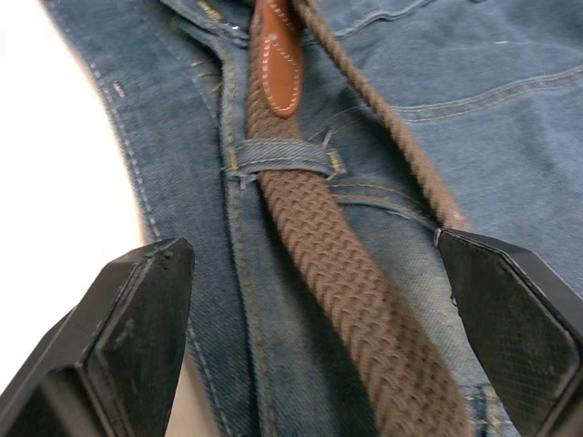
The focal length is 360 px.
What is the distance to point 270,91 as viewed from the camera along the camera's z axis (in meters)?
0.139

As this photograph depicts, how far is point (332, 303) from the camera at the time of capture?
0.098 meters

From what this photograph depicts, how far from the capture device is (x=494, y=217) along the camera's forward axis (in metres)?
0.150

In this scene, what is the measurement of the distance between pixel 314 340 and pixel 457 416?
0.135 ft

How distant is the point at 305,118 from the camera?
15.5cm

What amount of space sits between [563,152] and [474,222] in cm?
7.0

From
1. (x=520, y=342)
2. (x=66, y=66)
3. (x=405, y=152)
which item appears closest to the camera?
(x=520, y=342)

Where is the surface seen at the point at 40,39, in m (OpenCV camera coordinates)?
(-0.121, -0.084, 0.170)

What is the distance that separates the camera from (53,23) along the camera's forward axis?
0.173 metres

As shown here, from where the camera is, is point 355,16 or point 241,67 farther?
point 355,16

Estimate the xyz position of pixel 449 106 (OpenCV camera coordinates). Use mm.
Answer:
(78, -54, 178)

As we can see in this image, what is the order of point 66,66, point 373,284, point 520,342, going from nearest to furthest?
point 520,342 → point 373,284 → point 66,66

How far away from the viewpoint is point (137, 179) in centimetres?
13.0

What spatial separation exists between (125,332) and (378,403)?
0.059 metres

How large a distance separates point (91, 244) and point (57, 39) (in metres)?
0.114

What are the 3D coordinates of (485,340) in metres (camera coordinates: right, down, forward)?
(0.042, 0.027, 0.078)

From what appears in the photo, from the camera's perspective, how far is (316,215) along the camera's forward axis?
0.385 feet

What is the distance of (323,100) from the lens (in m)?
0.160

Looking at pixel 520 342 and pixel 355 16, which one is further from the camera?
pixel 355 16

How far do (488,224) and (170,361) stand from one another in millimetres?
132

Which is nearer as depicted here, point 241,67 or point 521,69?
point 241,67

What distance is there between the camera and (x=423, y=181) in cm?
12.4
